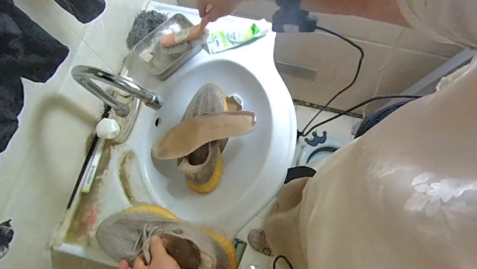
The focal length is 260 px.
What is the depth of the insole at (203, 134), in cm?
57.9
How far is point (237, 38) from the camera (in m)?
0.60
